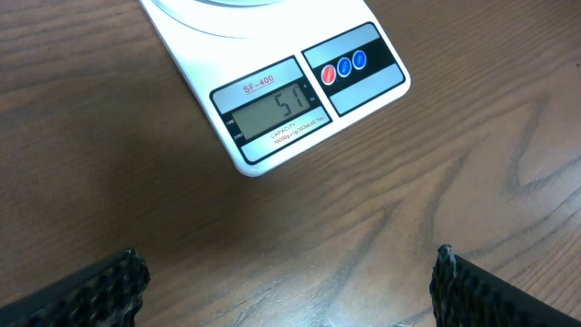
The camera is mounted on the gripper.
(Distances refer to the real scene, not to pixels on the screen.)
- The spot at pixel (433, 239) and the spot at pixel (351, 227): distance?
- 0.061 meters
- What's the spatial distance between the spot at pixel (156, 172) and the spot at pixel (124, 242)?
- 0.046 meters
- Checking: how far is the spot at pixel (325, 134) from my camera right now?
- 0.209 meters
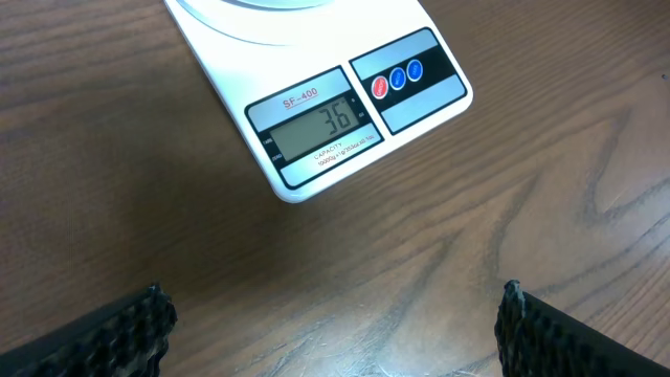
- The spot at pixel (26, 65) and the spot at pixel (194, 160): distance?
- 0.115 meters
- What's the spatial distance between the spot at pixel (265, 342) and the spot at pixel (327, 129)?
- 0.124 meters
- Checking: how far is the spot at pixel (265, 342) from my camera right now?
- 0.180 meters
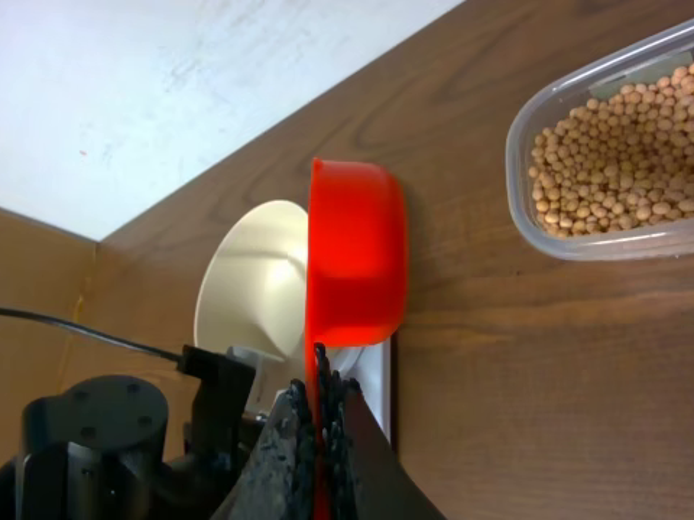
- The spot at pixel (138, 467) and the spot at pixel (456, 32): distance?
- 0.467 meters
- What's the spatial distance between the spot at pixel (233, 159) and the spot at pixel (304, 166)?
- 0.190 meters
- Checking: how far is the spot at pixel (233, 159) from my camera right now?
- 0.718 meters
